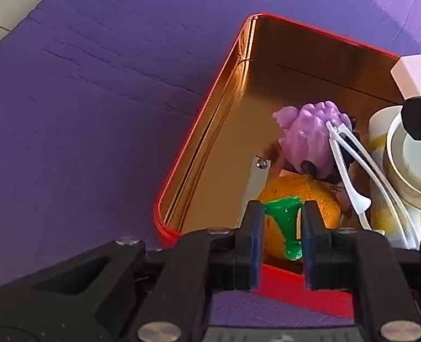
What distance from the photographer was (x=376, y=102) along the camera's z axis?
1.065 feet

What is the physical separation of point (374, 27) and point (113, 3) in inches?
10.43

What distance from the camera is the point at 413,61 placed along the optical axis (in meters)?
0.168

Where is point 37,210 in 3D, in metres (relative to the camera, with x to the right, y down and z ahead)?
(-0.126, 0.032, 0.282)

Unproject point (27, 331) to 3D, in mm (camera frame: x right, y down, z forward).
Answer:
(-33, 29, 65)

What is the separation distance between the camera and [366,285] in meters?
0.073

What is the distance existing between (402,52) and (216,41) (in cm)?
18.4

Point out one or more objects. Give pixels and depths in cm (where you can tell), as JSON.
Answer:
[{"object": "green stem", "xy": [285, 218]}, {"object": "purple toy", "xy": [311, 136], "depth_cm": 25.5}, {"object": "red tin box", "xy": [198, 131], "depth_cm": 25.4}, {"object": "white cable", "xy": [379, 178]}, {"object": "purple mat", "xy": [65, 87], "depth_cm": 33.1}]

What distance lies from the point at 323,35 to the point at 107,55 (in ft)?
0.611

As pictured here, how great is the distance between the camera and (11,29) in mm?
385

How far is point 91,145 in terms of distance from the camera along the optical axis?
30.7 cm

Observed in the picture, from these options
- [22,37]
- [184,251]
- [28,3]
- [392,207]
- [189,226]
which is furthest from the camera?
[28,3]

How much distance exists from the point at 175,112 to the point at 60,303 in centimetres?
26.1

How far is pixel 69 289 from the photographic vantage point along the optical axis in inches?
3.27

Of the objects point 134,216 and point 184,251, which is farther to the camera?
point 134,216

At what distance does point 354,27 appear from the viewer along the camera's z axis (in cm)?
37.6

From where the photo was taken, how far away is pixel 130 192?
291 mm

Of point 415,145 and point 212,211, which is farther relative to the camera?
point 212,211
